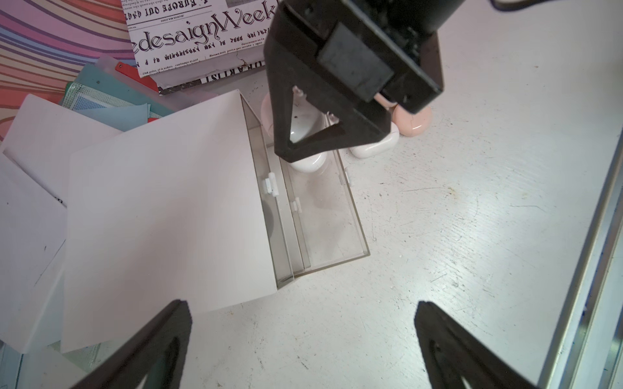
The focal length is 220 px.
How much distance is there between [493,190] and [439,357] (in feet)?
0.869

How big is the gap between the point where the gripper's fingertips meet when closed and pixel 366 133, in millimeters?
83

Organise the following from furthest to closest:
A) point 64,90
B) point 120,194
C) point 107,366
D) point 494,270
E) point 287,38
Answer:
point 64,90 → point 494,270 → point 120,194 → point 287,38 → point 107,366

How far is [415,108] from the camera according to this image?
90mm

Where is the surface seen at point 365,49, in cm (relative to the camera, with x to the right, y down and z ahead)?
(2.0, -4.8, 7.9)

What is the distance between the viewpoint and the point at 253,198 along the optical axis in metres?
0.161

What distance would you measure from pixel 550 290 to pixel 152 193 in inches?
16.14

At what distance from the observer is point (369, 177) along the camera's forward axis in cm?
29.8

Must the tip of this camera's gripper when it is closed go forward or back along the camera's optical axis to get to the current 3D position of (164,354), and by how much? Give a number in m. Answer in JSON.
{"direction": "back", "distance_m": 0.020}

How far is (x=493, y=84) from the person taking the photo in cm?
30.1

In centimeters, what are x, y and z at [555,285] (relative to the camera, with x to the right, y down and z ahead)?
(27.0, 9.8, 24.0)

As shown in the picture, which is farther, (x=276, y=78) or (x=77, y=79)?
(x=77, y=79)

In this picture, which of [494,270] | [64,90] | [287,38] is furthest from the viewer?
[64,90]

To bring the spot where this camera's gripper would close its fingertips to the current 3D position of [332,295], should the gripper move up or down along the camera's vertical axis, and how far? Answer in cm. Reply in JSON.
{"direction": "down", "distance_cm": 7.1}

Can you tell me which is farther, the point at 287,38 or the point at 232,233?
the point at 232,233

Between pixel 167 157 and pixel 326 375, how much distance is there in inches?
10.83

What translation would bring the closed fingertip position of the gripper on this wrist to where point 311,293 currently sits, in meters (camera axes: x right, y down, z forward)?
(0.000, 0.071, 0.179)

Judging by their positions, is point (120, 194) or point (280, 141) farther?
point (120, 194)

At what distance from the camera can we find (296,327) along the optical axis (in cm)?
26.8

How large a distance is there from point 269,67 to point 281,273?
125 millimetres

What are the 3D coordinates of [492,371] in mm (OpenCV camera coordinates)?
(52, 49, 62)

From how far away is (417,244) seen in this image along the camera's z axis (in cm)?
27.0

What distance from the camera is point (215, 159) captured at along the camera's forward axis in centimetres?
17.4

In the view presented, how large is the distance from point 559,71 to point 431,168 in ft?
0.702

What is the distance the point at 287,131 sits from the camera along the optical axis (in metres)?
0.138

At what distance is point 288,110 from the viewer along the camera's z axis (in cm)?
12.4

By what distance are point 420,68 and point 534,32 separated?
0.400 metres
